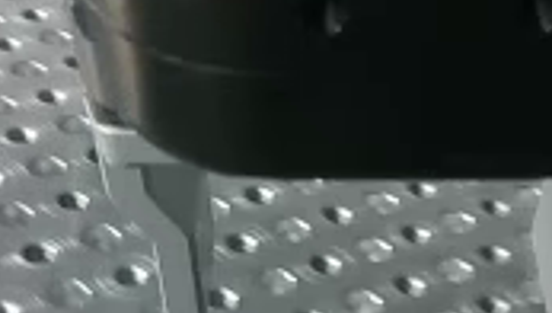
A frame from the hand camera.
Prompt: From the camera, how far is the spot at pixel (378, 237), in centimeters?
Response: 23.1

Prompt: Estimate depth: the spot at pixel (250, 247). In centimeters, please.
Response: 22.2

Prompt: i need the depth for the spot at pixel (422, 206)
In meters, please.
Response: 0.245

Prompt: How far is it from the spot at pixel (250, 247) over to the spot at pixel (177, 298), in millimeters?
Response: 57

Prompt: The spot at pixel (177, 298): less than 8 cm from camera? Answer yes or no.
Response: No.

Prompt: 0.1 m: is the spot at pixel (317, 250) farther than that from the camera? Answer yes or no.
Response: Yes.

